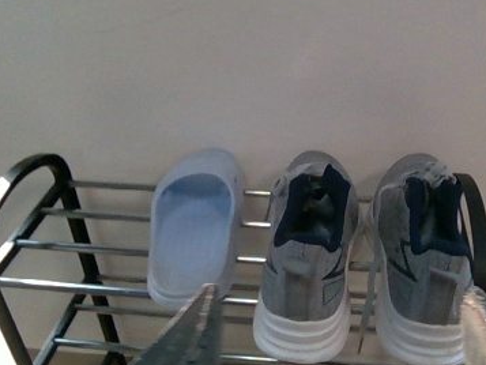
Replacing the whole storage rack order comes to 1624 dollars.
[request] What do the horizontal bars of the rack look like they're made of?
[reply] They seem to be made of shiny metal.
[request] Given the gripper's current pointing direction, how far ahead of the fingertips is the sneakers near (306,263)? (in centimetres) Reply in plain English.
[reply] Around 24.4 cm forward.
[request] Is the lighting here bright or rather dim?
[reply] Rather dim
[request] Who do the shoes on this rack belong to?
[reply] I can't tell from the photo who owns them.
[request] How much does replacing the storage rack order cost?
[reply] 1624 dollars
